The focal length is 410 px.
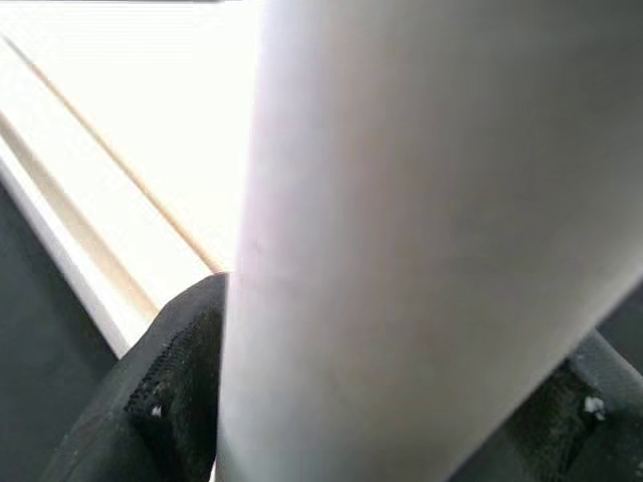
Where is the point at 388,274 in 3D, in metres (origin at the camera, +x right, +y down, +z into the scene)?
(0.010, 0.006, 0.061)

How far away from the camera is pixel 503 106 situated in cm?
4.3

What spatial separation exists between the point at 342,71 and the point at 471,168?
2.1cm

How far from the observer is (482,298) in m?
0.061

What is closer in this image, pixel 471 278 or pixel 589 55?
pixel 589 55

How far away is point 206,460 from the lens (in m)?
0.066

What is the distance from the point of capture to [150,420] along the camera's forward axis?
0.059 meters

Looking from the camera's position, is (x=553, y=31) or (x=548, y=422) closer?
(x=553, y=31)

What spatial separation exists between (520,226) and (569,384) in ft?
0.091

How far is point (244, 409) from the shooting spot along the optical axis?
0.220 ft

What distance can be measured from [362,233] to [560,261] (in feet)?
0.089

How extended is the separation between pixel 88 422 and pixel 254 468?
0.026 meters

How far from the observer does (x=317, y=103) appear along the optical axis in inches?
2.42

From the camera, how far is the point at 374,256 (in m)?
0.061

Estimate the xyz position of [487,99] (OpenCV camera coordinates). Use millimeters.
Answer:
(18, -15, 43)

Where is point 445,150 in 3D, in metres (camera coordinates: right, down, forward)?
(0.016, -0.011, 0.051)

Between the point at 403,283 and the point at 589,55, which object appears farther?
the point at 403,283

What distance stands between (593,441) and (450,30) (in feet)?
0.196

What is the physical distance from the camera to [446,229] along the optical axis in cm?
5.7

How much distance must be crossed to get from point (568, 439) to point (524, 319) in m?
0.019

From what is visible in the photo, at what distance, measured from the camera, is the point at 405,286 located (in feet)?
0.200
